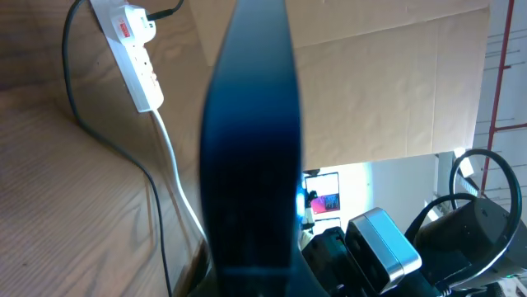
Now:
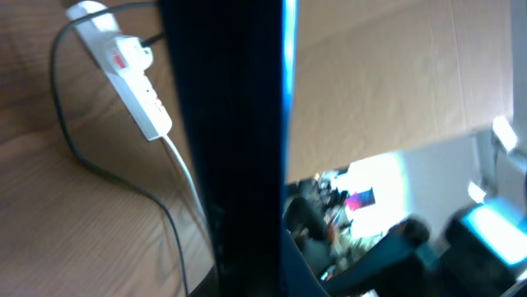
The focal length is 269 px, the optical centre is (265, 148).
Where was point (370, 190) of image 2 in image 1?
[337, 195]
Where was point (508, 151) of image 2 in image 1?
[463, 179]
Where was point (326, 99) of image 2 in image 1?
[312, 102]
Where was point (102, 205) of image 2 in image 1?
[89, 166]
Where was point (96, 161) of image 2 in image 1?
[89, 123]
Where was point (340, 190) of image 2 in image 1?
[309, 190]
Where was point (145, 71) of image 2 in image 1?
[145, 43]
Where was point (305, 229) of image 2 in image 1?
hidden
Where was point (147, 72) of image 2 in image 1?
[147, 44]
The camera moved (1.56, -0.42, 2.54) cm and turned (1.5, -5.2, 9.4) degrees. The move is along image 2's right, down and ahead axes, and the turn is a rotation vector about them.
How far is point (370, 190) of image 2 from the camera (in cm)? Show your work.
In image 1: (337, 195)
Lens distortion: small
With the camera's turn undone = (337, 195) rotated by (-1.5, 5.2, -9.4) degrees = (372, 189)
Shift in x = 372 − 370 = 2 px, too small to triangulate
Depth ≈ 284.5 cm
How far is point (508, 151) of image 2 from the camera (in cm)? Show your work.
In image 1: (463, 179)
Lens distortion: small
With the camera's turn undone = (463, 179) rotated by (-1.5, 5.2, -9.4) degrees = (507, 151)
Shift in x = 507 − 508 = -1 px, too small to triangulate
Depth ≈ 295.2 cm
